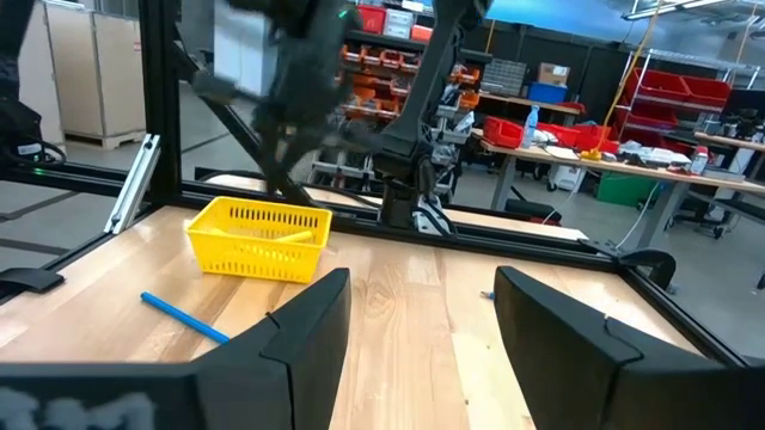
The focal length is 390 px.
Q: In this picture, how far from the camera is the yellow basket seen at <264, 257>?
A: 43.3cm.
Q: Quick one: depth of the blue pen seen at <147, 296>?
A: 37.5cm.
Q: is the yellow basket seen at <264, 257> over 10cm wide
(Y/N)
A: Y.
